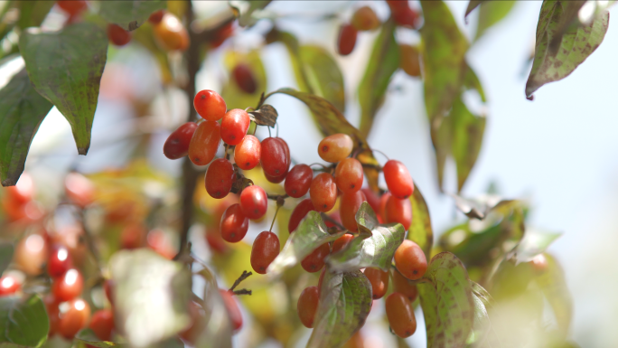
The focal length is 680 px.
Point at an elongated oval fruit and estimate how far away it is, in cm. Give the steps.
Pixel: (400, 315)
Opposite edges: (392, 293), (407, 336)
Size in pixels = √((407 − 392)² + (336 − 293)²) = 46 px
Real size ≈ 1.5 cm
Distance from the camera = focal length × real size / size in pixels = 680 × 1.5 / 46 = 22.2 cm
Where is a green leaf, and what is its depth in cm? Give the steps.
Pixel: (68, 72)
Opposite edges: (57, 32), (87, 152)
Size in pixels = √((87 − 57)² + (152 − 32)²) = 124 px
Real size ≈ 4.1 cm
Distance from the camera = focal length × real size / size in pixels = 680 × 4.1 / 124 = 22.5 cm
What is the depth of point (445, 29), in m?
0.308
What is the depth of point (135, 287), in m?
0.196
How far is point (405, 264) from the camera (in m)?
0.222
